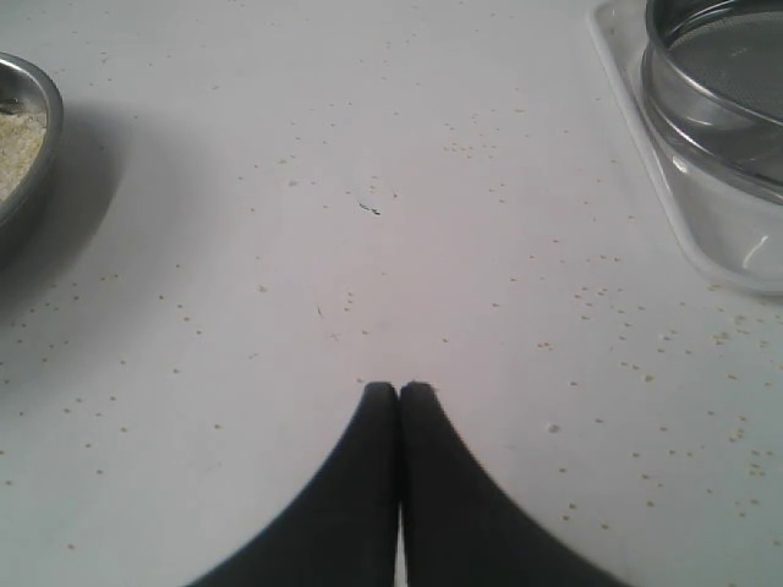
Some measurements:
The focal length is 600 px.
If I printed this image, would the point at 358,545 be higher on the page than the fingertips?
no
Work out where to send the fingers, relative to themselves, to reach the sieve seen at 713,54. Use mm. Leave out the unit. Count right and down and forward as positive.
204, -62, 308
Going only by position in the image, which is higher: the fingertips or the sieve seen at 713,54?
the sieve seen at 713,54
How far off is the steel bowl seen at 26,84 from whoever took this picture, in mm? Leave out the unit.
361
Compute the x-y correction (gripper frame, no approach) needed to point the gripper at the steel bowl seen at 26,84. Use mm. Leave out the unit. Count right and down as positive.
-218, -46
